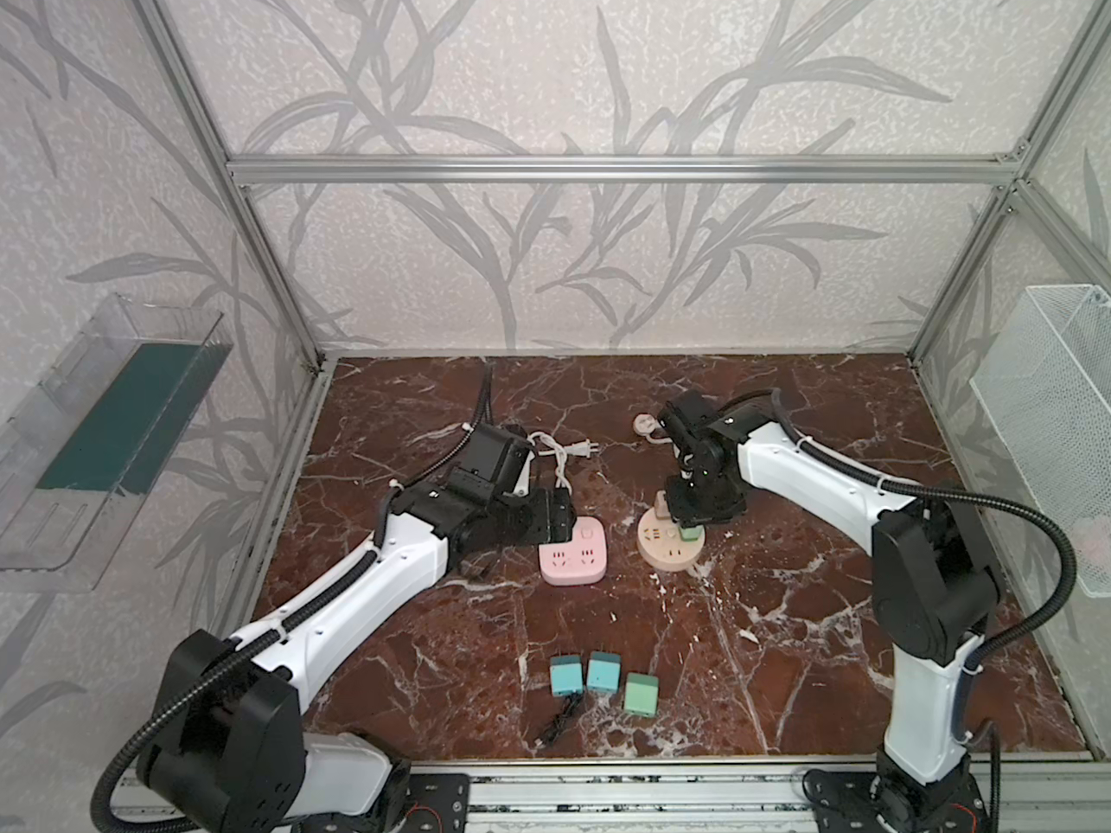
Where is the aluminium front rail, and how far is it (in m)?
(1047, 806), 0.769 m
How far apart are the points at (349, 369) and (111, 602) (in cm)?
56.6
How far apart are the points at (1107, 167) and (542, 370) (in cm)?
89.7
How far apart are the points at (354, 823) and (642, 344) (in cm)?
89.4
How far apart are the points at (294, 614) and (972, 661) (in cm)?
55.8
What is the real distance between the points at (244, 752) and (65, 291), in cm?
57.6
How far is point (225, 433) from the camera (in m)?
1.01
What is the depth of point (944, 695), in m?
0.57
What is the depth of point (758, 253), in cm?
112.4
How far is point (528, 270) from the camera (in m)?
1.14
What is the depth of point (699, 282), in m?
1.17
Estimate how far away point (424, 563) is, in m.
0.56
